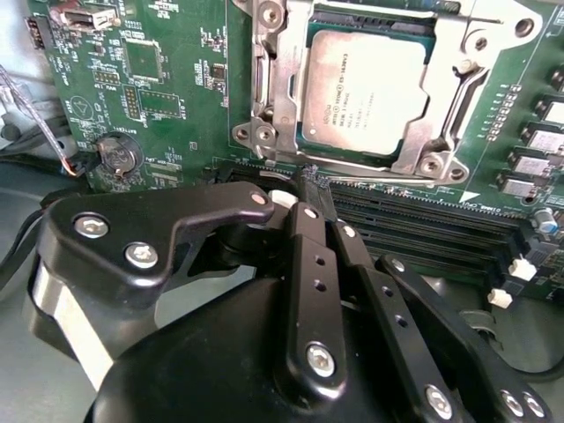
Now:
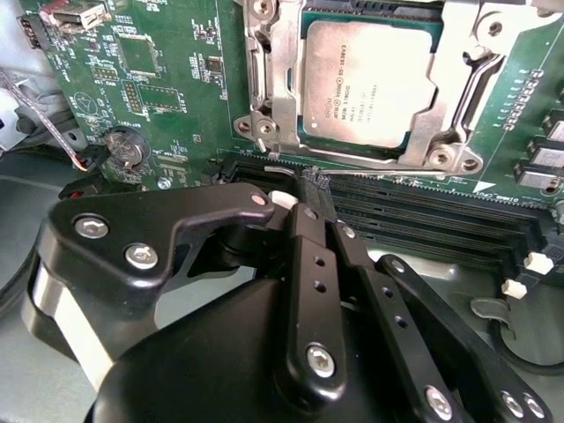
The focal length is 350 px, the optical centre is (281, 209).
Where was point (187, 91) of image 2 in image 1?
[188, 97]
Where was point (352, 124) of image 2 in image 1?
[349, 131]
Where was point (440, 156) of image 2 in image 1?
[430, 164]
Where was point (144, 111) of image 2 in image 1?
[141, 117]
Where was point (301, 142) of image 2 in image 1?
[299, 149]
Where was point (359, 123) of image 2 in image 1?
[355, 130]
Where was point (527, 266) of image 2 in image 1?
[512, 273]
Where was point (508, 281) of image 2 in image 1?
[494, 290]
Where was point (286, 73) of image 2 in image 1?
[289, 80]
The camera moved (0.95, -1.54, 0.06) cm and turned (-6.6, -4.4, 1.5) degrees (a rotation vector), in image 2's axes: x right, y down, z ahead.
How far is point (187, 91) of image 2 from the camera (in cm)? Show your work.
Match in image 1: (188, 97)
Lens distortion: small
Corrected for the turn = (188, 97) rotated by (6.6, 4.4, -1.5) degrees = (209, 55)
Shift in y = 55 - 91 = -36 px
Pixels from centre = 55 - 209 = -154 px
Depth = (focal length * move down - pixels from centre * move ahead) / shift = (350 * (-1.54) - (-154) * 0.06) / (-36) = (-539 - (-9.24)) / (-36) = -529.76 / (-36) = 14.7 cm
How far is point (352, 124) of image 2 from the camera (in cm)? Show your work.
Match in image 1: (349, 131)
Lens distortion: small
Corrected for the turn = (349, 131) rotated by (6.6, 4.4, -1.5) degrees = (377, 83)
Shift in y = 83 - 124 = -41 px
Pixels from centre = 83 - 209 = -126 px
Depth = (focal length * move down - pixels from centre * move ahead) / shift = (350 * (-1.54) - (-126) * 0.06) / (-41) = (-539 - (-7.56)) / (-41) = -531.44 / (-41) = 13.0 cm
